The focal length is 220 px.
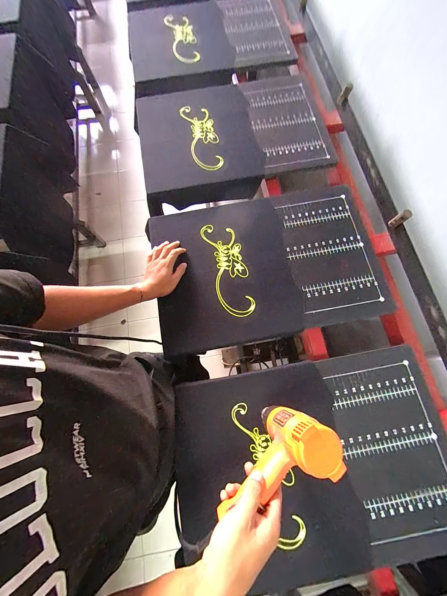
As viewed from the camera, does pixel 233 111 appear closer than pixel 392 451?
No

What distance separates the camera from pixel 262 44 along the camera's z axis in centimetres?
89.9

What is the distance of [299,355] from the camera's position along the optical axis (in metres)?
0.58

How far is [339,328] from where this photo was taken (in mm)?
569

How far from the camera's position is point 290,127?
74.9 cm

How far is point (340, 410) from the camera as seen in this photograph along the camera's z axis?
1.623ft

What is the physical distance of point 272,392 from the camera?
510 millimetres

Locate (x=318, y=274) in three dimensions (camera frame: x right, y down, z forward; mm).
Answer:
(253, -61, 588)

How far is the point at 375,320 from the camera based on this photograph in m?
0.57

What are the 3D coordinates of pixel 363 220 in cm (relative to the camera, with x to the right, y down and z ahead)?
(40.9, -22.2, 64.7)

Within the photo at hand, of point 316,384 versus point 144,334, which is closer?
point 316,384

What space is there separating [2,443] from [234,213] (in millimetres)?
632

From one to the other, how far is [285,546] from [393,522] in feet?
0.76

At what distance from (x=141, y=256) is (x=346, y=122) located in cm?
138.3

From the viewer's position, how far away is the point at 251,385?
20.38 inches

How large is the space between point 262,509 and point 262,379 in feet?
0.86

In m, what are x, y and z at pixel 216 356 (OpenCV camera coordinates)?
(-0.044, 0.377, 1.385)

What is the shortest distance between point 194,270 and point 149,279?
0.12 metres

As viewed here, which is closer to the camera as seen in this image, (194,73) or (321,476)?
(321,476)

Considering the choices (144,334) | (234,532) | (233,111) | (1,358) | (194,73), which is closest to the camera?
(1,358)

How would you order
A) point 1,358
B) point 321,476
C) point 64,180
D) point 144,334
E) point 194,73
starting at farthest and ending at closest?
point 144,334 > point 64,180 > point 194,73 > point 321,476 > point 1,358

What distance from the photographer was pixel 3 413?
18.3cm

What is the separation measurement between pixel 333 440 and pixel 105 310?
46.6cm
